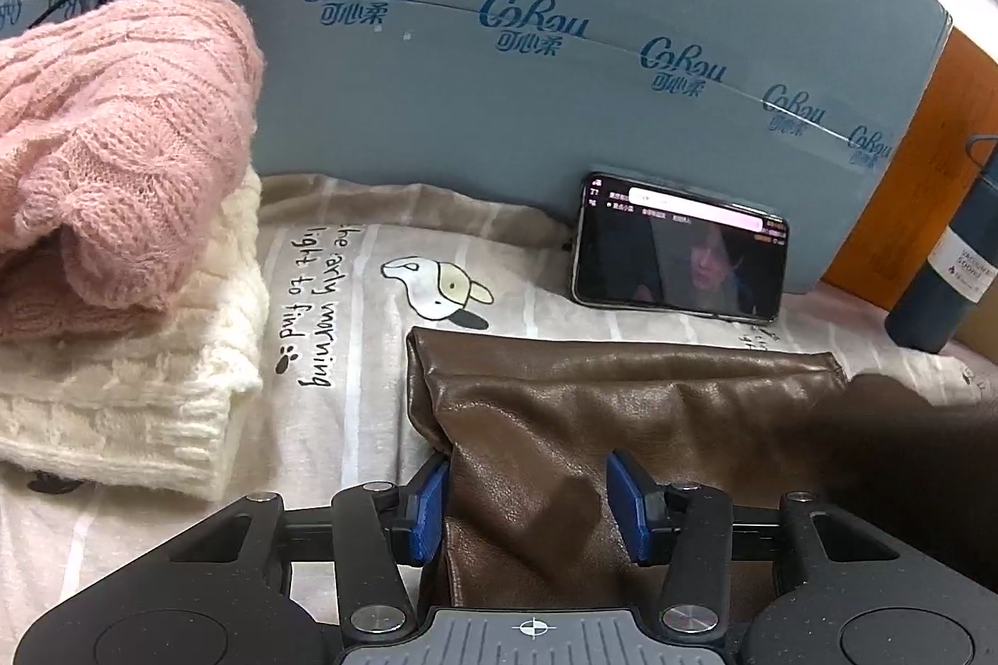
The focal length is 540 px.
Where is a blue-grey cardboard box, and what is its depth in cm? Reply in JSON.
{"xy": [569, 78], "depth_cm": 25.5}
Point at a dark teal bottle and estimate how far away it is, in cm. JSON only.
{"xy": [970, 248], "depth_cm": 34.3}
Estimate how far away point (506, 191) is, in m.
0.29
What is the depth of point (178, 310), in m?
0.14
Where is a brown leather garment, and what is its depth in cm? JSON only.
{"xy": [591, 414], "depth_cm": 17.4}
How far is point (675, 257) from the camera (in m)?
0.32
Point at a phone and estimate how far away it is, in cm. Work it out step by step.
Location: (679, 248)
Edges: (671, 311), (687, 192)
Apparent span = sqrt((687 - 671)**2 + (311 - 192)**2) = 120 px
Physical span ~ 7.4 cm
Depth = focal length * physical span / apparent span = 540 * 7.4 / 120 = 33.3 cm
